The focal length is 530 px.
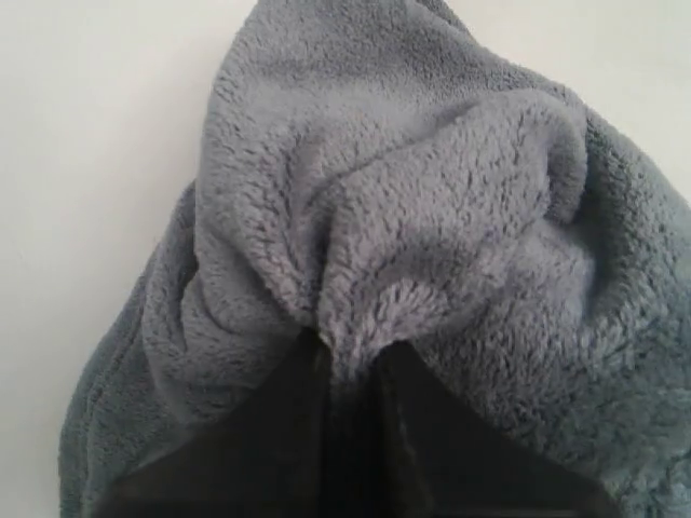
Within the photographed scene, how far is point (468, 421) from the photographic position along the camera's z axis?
0.247ft

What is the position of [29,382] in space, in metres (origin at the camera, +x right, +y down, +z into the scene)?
(-0.146, 0.067, 0.249)

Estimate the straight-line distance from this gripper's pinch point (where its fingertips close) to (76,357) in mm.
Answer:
178

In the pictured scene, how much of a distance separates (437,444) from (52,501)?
0.244m

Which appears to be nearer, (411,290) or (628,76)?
(411,290)

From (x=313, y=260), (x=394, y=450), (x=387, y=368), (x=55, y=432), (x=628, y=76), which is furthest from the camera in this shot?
(x=55, y=432)

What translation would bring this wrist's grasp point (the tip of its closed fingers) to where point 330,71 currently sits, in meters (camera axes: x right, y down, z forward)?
(-0.006, -0.080, 0.029)

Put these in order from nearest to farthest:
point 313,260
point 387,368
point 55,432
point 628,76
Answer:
point 387,368 → point 313,260 → point 628,76 → point 55,432

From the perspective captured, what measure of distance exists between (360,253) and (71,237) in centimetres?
19.3

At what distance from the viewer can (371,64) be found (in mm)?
150

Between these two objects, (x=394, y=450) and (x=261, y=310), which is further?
(x=261, y=310)

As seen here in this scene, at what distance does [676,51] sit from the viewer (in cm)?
20.9

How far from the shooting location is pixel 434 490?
0.054 metres

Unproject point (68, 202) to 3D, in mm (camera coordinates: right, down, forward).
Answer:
(-130, -16, 253)

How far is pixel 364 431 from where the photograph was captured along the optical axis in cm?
8.7

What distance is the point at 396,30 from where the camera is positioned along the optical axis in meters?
0.151

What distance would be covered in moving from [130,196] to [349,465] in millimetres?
186

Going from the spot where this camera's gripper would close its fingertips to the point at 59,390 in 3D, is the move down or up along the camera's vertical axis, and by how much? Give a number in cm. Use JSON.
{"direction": "down", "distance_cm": 3.6}

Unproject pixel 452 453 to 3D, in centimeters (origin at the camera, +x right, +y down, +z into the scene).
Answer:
(1.3, 2.6, 6.5)

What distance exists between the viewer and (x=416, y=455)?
6.4 cm

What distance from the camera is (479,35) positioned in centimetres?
22.4

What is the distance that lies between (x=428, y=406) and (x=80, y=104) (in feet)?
0.792

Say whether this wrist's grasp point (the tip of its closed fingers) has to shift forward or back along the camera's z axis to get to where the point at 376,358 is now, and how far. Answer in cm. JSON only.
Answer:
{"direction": "back", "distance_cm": 2.2}

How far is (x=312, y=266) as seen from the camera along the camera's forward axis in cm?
11.7

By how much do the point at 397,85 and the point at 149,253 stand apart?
14.9 centimetres

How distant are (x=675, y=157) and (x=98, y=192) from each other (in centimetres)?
24.6
